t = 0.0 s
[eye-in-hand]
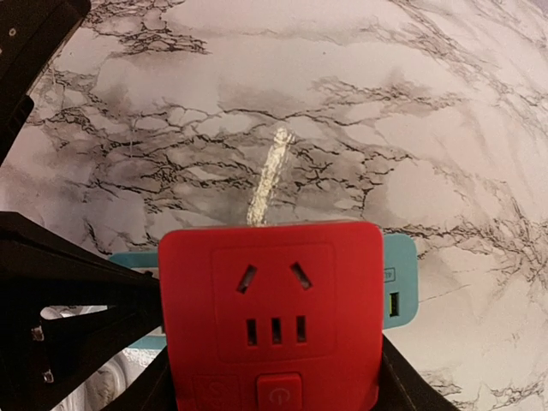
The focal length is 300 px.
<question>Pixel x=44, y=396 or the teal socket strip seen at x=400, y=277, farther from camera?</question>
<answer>The teal socket strip seen at x=400, y=277</answer>
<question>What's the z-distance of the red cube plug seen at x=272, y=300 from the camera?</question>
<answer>Approx. 7.1 cm</answer>
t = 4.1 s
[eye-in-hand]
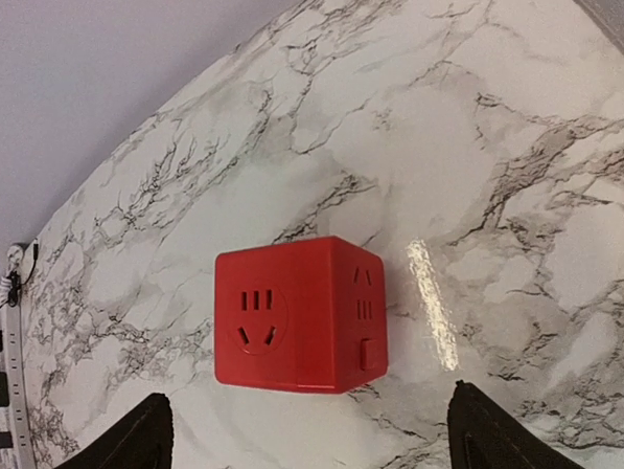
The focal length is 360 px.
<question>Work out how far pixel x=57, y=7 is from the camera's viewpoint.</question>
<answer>Approx. 20.4 cm</answer>
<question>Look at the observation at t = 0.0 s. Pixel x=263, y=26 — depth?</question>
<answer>Approx. 18.2 cm</answer>
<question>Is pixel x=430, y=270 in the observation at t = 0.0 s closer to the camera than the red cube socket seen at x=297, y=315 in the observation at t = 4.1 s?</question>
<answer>No</answer>
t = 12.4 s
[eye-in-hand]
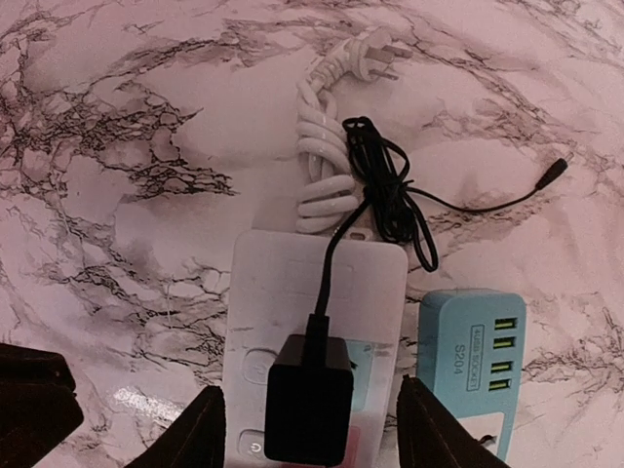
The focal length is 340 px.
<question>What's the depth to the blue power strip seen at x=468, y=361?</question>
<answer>Approx. 13.7 cm</answer>
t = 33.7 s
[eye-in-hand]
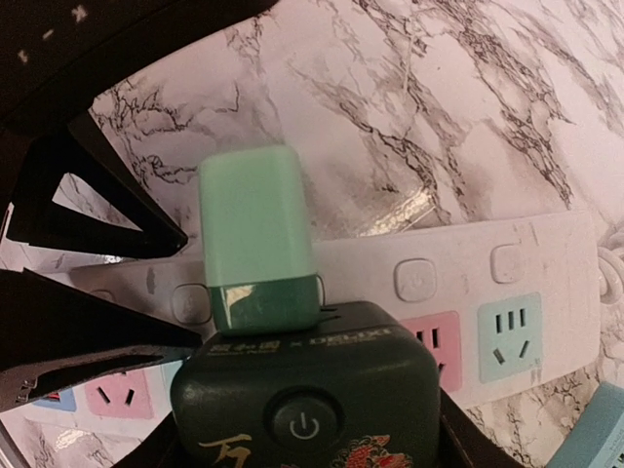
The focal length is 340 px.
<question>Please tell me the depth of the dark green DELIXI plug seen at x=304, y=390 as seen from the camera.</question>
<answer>Approx. 5.8 cm</answer>
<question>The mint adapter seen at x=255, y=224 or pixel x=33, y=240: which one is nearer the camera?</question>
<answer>The mint adapter seen at x=255, y=224</answer>
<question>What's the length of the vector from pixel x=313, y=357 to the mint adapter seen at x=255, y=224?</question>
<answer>Approx. 3.2 cm</answer>
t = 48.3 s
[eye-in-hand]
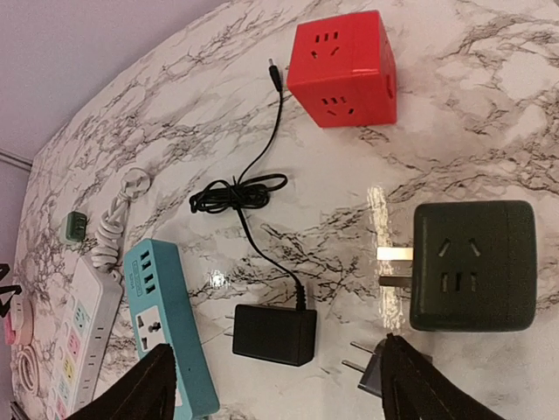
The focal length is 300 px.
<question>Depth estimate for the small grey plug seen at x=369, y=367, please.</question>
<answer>Approx. 13.9 cm</answer>
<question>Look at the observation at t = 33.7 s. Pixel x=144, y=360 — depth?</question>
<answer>Approx. 9.9 cm</answer>
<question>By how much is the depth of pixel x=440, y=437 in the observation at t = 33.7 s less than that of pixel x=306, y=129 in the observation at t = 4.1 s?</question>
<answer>16.0 cm</answer>
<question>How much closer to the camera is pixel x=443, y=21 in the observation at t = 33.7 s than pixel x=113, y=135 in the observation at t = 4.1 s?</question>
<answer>20.0 cm</answer>
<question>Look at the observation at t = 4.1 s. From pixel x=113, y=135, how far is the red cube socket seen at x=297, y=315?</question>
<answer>Approx. 35.2 cm</answer>
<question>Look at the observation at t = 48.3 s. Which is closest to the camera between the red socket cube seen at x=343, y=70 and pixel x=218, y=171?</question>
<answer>The red socket cube seen at x=343, y=70</answer>
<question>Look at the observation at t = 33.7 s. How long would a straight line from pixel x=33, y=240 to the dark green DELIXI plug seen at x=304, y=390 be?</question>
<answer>Approx. 12.3 cm</answer>
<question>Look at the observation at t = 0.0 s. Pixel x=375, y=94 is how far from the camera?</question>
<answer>Approx. 18.1 cm</answer>
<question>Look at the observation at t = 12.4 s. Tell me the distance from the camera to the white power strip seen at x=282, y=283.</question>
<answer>Approx. 14.5 cm</answer>
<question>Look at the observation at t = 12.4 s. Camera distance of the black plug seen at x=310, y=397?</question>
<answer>Approx. 9.2 cm</answer>
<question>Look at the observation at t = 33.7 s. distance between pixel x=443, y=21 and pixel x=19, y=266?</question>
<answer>Approx. 29.1 cm</answer>
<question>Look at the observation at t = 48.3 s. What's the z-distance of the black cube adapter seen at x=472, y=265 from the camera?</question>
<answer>Approx. 10.3 cm</answer>
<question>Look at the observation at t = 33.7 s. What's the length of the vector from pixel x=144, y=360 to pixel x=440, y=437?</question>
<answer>Approx. 9.2 cm</answer>
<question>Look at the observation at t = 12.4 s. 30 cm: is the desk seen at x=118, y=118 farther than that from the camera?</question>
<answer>No</answer>
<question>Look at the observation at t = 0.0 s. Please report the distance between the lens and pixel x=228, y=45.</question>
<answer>Approx. 17.8 cm</answer>
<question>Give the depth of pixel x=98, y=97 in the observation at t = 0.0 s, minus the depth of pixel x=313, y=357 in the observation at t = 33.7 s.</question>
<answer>10.7 cm</answer>
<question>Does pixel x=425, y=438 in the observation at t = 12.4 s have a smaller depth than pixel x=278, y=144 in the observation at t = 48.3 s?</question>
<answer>Yes</answer>
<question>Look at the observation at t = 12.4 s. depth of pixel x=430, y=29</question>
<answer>Approx. 18.7 cm</answer>
